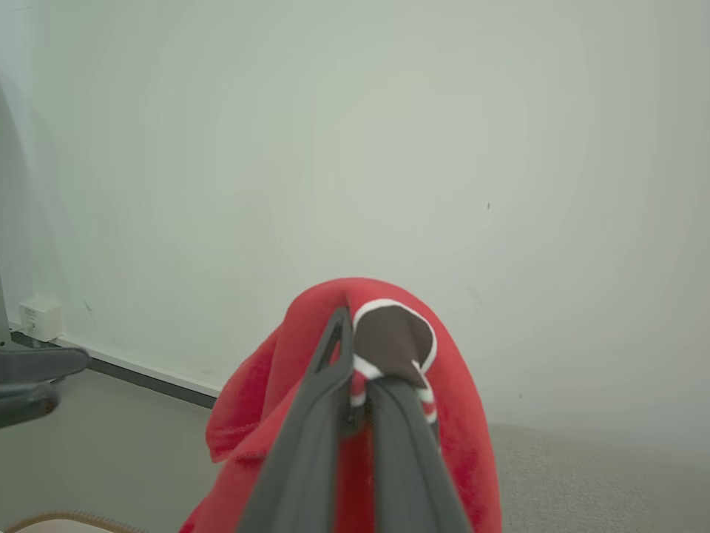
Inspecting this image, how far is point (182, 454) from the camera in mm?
746

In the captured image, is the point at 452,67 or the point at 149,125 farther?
the point at 149,125

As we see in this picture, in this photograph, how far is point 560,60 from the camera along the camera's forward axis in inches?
21.49

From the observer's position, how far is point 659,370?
0.60 meters

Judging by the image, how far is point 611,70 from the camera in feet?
1.74

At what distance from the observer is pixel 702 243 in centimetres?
54.2

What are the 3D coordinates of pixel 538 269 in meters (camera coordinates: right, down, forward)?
(0.319, 0.006, 0.620)

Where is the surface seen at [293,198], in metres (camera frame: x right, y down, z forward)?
(-0.119, -0.130, 0.711)

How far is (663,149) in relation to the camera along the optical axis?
533 millimetres

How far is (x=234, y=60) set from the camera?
0.68 m

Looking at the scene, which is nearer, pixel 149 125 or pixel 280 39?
pixel 280 39

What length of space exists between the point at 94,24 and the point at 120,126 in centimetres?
20.0

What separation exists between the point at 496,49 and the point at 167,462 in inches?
38.28

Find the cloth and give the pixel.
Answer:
(260, 414)

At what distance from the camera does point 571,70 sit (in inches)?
21.45

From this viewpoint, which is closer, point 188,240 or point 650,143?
point 650,143

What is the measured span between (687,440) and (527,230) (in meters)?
0.50

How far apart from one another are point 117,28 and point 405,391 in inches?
37.62
